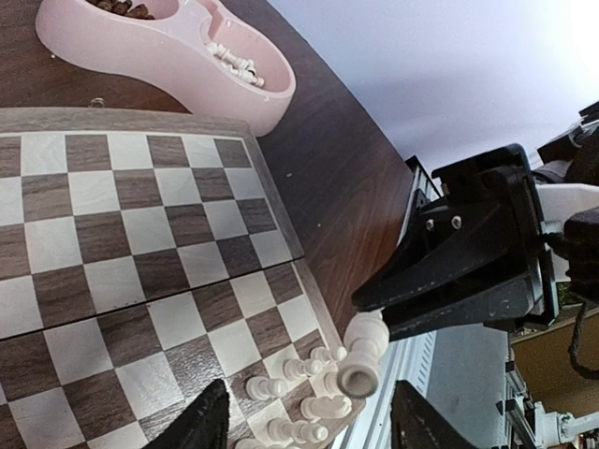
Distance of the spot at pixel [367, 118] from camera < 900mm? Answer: yes
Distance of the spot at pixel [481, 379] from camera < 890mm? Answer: yes
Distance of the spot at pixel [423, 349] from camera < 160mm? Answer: no
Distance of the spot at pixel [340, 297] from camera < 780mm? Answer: yes
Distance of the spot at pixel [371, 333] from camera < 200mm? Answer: yes
